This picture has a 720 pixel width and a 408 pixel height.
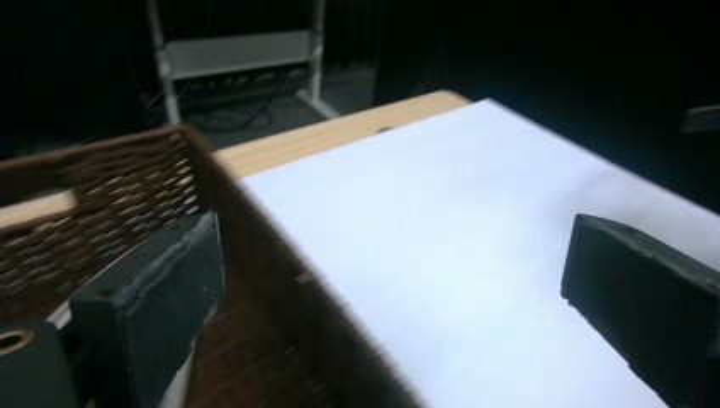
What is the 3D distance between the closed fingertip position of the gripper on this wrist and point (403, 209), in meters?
0.342

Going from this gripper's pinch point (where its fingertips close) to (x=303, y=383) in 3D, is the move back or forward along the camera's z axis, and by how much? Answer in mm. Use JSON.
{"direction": "forward", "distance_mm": 163}

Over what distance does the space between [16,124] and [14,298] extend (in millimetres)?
1525

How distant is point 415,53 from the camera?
1.577m

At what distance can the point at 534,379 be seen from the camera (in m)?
0.311

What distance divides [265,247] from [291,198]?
0.198 meters

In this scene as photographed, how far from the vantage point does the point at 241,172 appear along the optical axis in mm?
509

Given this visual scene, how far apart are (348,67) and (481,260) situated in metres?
2.339

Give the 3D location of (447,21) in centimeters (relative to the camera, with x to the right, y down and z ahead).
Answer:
(33.3, -69.9, 140.1)

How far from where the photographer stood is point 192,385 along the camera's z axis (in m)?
0.267

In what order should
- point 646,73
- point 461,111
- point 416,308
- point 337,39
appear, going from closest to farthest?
point 416,308
point 461,111
point 646,73
point 337,39

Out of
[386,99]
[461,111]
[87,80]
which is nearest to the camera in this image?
[461,111]

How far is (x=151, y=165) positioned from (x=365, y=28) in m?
2.385

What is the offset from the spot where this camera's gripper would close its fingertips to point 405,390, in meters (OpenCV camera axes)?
(0.011, 0.078, 0.056)

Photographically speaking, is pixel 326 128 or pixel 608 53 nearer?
pixel 326 128

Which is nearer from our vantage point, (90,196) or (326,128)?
(90,196)

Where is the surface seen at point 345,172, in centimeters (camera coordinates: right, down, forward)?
(-2.0, -4.3, 49.6)

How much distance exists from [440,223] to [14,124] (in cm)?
170.1

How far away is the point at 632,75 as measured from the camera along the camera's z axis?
860 millimetres

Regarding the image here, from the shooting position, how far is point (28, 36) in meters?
1.177

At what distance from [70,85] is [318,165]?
4.310 feet

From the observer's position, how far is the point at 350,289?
356 millimetres

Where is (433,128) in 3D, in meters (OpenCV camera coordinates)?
(0.122, -0.126, 0.613)

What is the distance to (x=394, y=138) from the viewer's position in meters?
0.574

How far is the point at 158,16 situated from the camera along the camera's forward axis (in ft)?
4.631

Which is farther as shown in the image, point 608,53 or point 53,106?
point 53,106

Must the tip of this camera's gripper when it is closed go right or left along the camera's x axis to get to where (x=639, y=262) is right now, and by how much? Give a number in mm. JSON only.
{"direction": "right", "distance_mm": 46}
